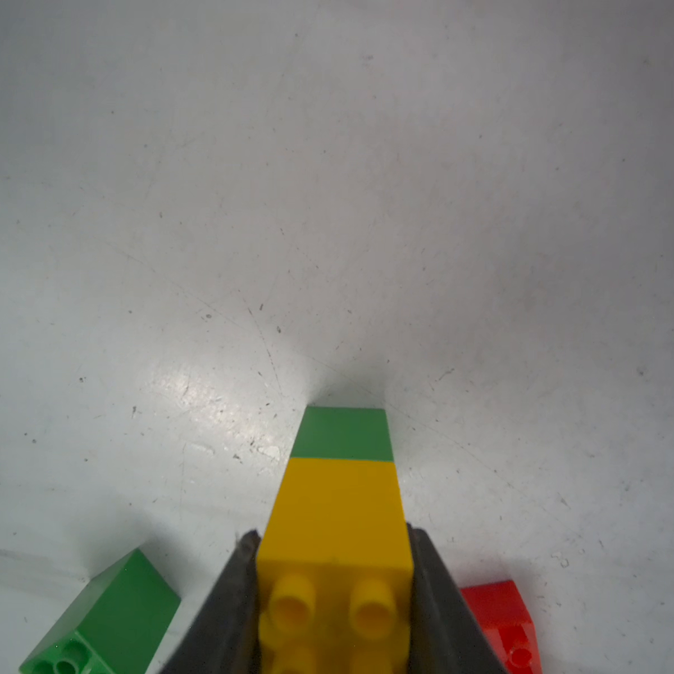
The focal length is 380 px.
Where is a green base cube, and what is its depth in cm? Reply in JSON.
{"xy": [342, 435], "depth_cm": 12.2}
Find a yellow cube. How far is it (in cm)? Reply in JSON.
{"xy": [336, 502], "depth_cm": 9.2}
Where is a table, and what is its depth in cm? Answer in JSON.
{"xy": [336, 204], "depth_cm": 12.8}
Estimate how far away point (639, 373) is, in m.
0.134
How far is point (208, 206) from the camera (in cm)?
13.1
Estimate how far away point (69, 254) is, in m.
0.137
